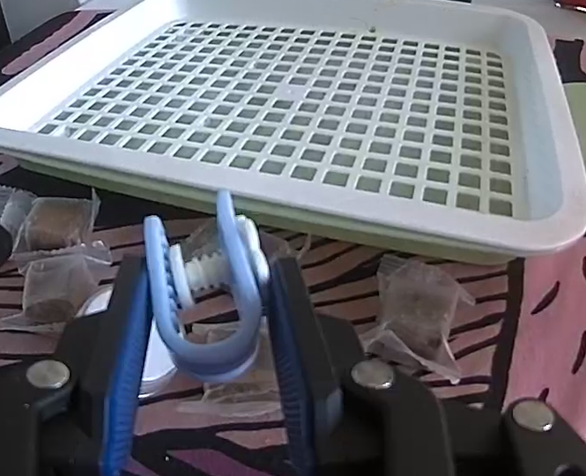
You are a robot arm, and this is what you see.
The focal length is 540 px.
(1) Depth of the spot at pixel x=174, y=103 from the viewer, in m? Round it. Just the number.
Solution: 0.31
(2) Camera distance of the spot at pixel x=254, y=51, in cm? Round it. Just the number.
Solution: 37
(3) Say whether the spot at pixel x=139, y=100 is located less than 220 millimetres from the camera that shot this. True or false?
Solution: false
